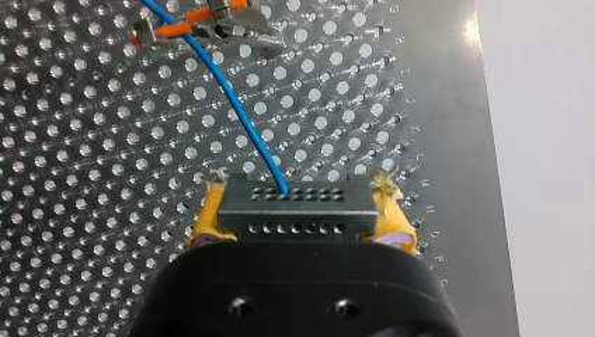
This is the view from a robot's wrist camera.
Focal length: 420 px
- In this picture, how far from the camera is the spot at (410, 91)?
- The distance between the lens and the spot at (410, 91) is 320 mm.
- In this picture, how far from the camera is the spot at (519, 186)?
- The distance between the lens and the spot at (519, 186) is 353 mm.
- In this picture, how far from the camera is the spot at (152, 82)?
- The distance between the lens and the spot at (152, 82) is 335 mm.
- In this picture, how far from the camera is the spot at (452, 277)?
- The distance between the lens and the spot at (452, 277) is 355 mm.
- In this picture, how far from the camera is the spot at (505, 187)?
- The distance between the lens and the spot at (505, 187) is 352 mm.
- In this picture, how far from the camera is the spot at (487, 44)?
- The distance between the lens and the spot at (487, 44) is 326 mm.
